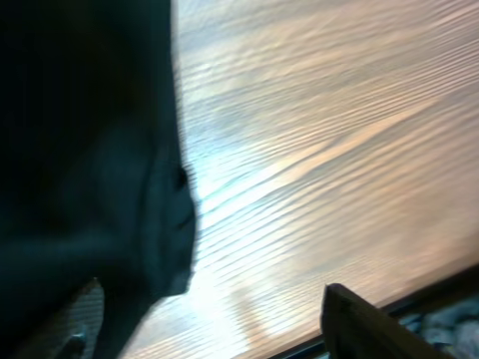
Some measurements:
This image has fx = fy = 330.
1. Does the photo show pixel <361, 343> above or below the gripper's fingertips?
In the photo, pixel <361, 343> is below the gripper's fingertips.
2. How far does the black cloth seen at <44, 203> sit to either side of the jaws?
For the black cloth seen at <44, 203>: 8.4 cm to the left.
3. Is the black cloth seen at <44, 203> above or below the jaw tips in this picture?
In the picture, the black cloth seen at <44, 203> is above the jaw tips.
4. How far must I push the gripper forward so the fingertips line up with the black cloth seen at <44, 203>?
Something like 6.8 cm.
